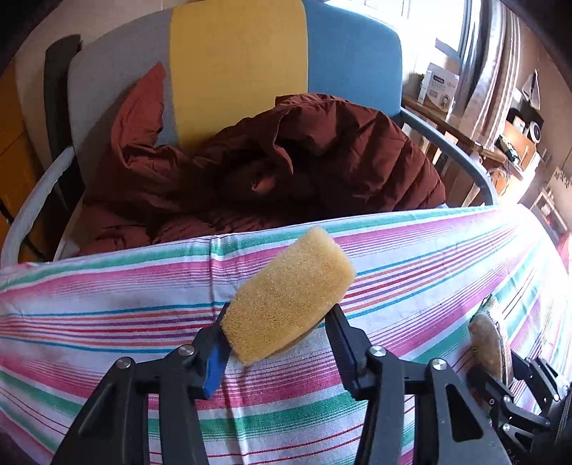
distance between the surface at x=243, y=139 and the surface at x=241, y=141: 1.0 cm.
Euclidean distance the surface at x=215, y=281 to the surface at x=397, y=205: 32.3 cm.
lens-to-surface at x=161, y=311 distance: 13.3 cm.
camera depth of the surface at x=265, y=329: 8.7 cm.
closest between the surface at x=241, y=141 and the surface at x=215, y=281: The surface at x=215, y=281.
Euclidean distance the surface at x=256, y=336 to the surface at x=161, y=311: 8.7 cm.
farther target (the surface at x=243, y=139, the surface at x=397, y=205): The surface at x=243, y=139.
